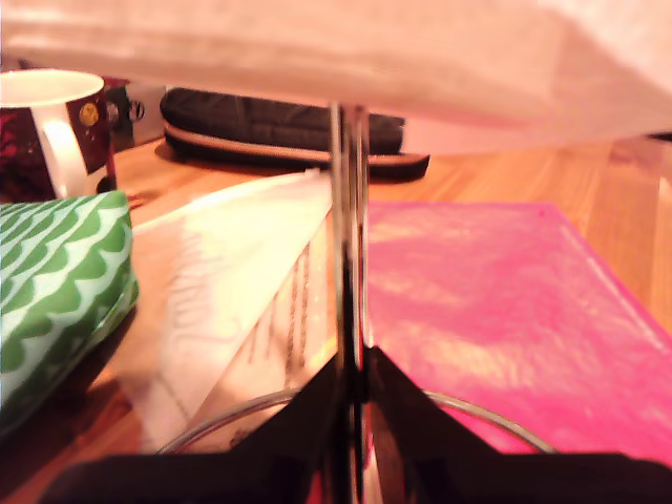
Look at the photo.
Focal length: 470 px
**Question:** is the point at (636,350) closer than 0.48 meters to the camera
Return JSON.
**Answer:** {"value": true}

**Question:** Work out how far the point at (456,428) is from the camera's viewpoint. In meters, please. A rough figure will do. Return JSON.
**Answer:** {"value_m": 0.09}

